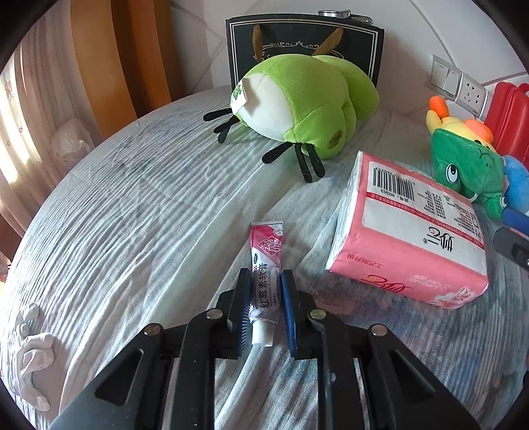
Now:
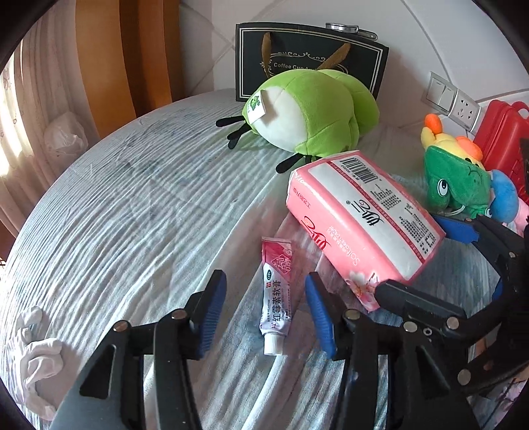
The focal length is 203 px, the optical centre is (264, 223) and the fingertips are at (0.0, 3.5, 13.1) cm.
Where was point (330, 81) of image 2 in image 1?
[319, 64]
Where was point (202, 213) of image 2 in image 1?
[185, 209]
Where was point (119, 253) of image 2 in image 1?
[106, 251]
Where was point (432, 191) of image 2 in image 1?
[441, 178]
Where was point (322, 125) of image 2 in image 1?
[308, 108]
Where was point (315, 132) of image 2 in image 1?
[301, 116]
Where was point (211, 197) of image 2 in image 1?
[195, 193]
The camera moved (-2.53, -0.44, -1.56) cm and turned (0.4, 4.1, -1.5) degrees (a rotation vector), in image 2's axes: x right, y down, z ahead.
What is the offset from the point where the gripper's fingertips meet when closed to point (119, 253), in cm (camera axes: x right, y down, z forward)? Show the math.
In image 1: (106, 251)
Lens distortion: too large to triangulate
Estimated depth ≈ 15.1 cm
Right of the camera ≈ -13.3 cm
Down from the camera ≈ 2.8 cm
From the fingertips = (right, down, depth) - fingertips = (-13.3, 2.8, 15.1) - (0.0, 3.5, 13.1) = (-13.3, -0.7, 2.0) cm
Is that point where the fingertips would close? no
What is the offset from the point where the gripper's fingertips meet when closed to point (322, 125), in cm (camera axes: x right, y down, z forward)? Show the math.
In image 1: (308, 108)
Lens distortion: noticeable, but triangulation still works here
With the camera's turn undone = (308, 108) rotated by (-0.4, -4.1, 1.5) degrees = (296, 112)
Parallax in x = 296 - 322 = -26 px
Pixels from centre = 296 - 264 = 32 px
Depth = (focal length · move right - pixels from centre · move ahead) / parallax = (203 · (-2.53) - 32 · (-1.56)) / (-26) = (-513.59 - (-49.92)) / (-26) = -463.67 / (-26) = 17.8 cm
Right of the camera ≈ 5.8 cm
Down from the camera ≈ -9.7 cm
From the fingertips = (right, down, depth) - fingertips = (5.8, -9.7, 17.8) - (0.0, 3.5, 13.1) = (5.8, -13.2, 4.7) cm
Is that point where the fingertips would close? no
